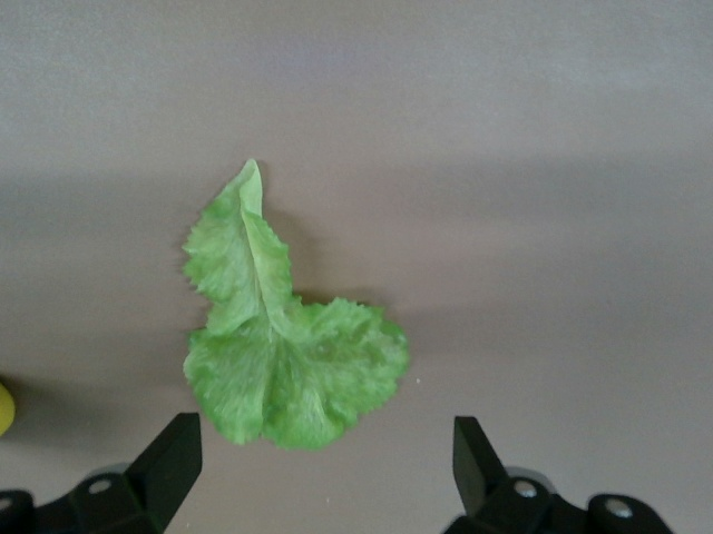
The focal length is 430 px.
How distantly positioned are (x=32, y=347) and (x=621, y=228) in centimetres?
34.3

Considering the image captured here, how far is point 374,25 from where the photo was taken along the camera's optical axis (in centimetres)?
20.3

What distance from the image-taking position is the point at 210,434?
0.268 metres

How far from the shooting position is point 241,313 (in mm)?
231

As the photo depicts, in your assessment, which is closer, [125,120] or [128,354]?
[125,120]

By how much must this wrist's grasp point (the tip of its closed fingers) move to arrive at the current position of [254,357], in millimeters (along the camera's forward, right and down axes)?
(72, -47, -11)

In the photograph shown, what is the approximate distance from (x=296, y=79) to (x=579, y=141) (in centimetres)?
15.4

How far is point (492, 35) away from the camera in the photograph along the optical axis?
21.0cm

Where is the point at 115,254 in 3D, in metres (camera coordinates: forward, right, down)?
(0.225, -0.128, -0.008)

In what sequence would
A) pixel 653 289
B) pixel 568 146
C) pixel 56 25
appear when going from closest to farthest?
1. pixel 56 25
2. pixel 568 146
3. pixel 653 289

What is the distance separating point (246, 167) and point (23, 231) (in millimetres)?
118

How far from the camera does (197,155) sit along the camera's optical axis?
0.213 meters

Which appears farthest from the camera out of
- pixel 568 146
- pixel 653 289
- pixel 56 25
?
pixel 653 289

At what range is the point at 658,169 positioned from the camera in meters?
0.243

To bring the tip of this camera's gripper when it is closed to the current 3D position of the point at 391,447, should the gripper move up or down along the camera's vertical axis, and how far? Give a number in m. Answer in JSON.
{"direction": "down", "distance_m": 0.060}

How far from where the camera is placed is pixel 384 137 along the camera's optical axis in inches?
8.68

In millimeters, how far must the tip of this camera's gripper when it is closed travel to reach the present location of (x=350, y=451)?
135

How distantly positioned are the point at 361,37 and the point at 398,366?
177 mm

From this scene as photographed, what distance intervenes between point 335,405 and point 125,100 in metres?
0.196

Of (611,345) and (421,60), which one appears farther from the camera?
(611,345)

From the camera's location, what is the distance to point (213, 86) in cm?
20.4

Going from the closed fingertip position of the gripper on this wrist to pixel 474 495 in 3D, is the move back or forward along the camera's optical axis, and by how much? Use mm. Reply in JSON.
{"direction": "back", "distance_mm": 43}

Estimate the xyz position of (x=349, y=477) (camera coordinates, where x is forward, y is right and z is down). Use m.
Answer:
(0.292, -0.007, 0.142)

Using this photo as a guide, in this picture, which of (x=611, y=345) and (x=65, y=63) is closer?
(x=65, y=63)

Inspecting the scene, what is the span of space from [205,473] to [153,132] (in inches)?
8.31

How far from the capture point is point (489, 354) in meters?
0.271

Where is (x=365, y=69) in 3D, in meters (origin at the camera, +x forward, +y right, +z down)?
(0.209, 0.003, -0.097)
